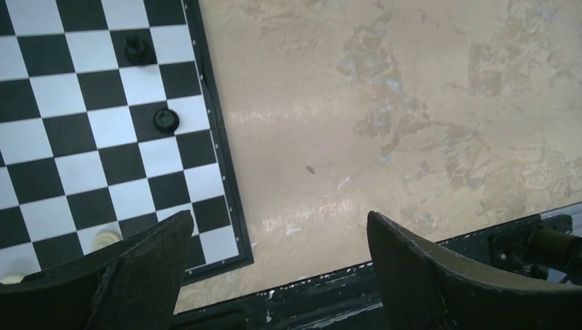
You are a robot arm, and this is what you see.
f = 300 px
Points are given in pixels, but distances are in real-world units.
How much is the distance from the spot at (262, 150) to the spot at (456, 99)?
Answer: 0.310 m.
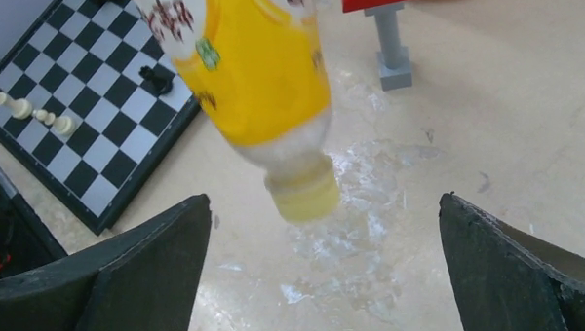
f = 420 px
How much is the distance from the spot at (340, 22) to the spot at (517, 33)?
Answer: 0.192 m.
